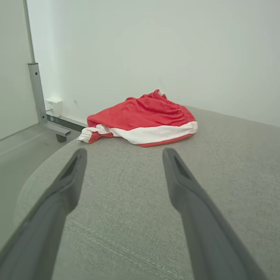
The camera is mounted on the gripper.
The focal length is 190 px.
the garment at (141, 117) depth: 15 inches
